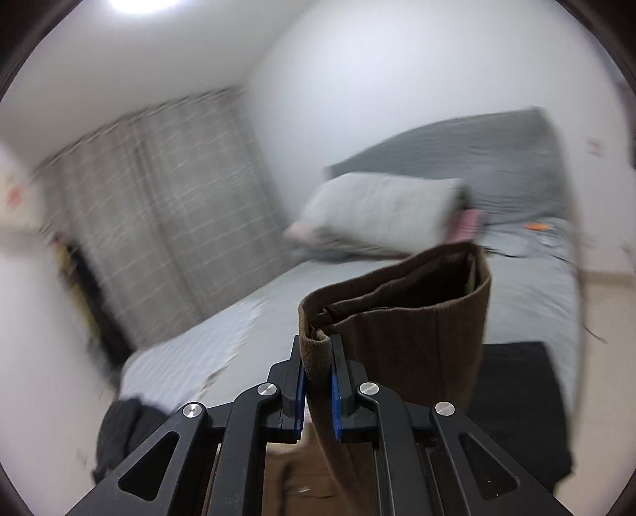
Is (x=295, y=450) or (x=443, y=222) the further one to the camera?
(x=443, y=222)

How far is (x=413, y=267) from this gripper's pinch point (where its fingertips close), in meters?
0.078

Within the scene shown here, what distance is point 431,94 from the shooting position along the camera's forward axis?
106.7 cm

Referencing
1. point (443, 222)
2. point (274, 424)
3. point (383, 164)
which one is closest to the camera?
point (274, 424)

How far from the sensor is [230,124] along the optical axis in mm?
2285

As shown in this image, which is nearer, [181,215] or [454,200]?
[454,200]

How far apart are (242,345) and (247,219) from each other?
1.780 meters

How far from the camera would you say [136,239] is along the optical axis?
1.870 meters

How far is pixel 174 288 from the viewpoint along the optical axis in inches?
81.83

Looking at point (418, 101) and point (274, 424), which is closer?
point (274, 424)

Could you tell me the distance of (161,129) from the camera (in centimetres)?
188.6

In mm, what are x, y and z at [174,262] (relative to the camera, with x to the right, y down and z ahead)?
(-1380, -158, 2081)

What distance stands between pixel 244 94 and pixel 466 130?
243.5 centimetres

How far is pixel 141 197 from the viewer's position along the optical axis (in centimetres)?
186.8

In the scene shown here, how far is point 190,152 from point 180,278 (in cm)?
132.1

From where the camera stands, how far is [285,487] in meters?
0.349

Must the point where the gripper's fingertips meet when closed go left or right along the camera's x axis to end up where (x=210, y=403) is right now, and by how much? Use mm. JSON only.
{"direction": "left", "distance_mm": 356}

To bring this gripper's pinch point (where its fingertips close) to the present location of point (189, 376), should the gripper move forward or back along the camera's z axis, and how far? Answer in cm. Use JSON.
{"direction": "forward", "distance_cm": 75.1}

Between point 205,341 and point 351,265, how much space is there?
0.911m

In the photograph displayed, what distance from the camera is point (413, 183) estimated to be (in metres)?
1.222

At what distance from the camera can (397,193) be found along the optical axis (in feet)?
4.036

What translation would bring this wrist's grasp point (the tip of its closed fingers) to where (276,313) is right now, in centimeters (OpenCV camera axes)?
(-20.5, 13.2, 104.7)

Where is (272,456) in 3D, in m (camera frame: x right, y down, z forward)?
(-0.098, 0.385, 0.428)

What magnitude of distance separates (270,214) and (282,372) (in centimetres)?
264.9

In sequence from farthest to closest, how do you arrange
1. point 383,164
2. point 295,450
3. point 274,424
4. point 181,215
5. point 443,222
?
point 181,215
point 383,164
point 443,222
point 295,450
point 274,424

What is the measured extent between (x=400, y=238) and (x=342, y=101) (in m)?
1.221

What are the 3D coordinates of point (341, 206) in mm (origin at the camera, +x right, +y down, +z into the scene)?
(135, -421, 1382)
